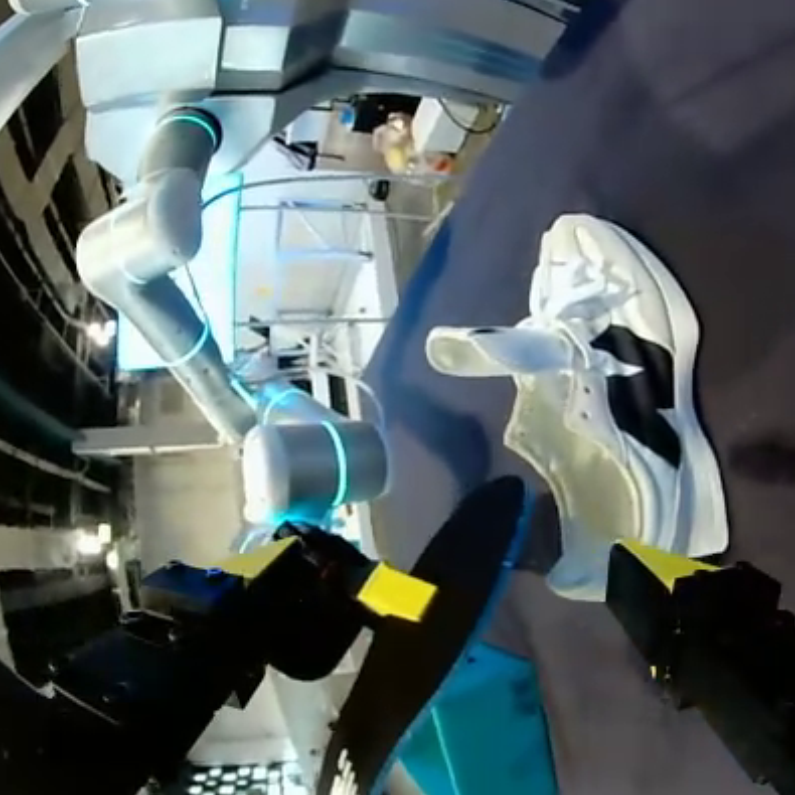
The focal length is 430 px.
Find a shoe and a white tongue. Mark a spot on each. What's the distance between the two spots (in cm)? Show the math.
Shoe: at (598, 357), depth ≈ 25.4 cm
White tongue: at (528, 357), depth ≈ 23.2 cm
Difference across the image ≈ 4.8 cm
Depth difference = 25.4 - 23.2 = 2.2 cm
Straight-line distance = √(difference across the image² + depth difference²) = √(4.8² + 2.2²) = 5.3 cm
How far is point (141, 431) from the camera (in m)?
4.777
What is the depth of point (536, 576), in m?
0.449
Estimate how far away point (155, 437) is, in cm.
484.4
